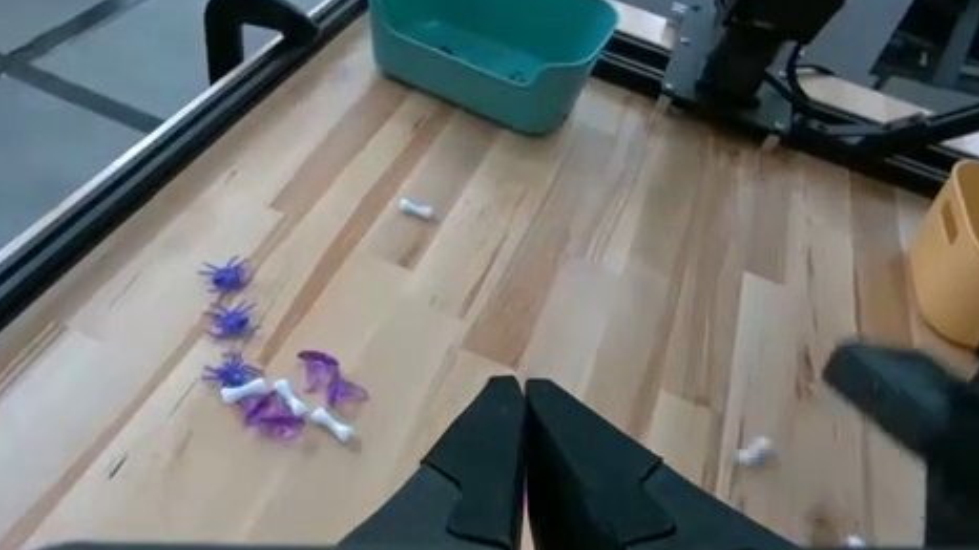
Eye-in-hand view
The Euclidean distance from the gripper fingertips to the purple spider located at (232, 276) is 36.2 cm.
